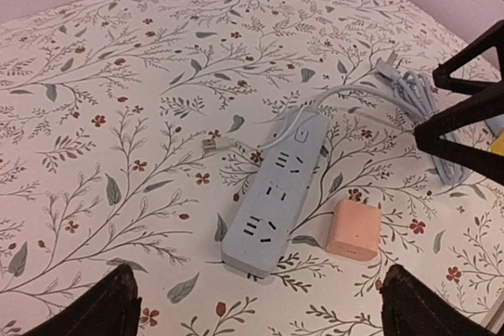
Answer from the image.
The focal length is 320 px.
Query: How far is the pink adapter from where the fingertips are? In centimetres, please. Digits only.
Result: 17
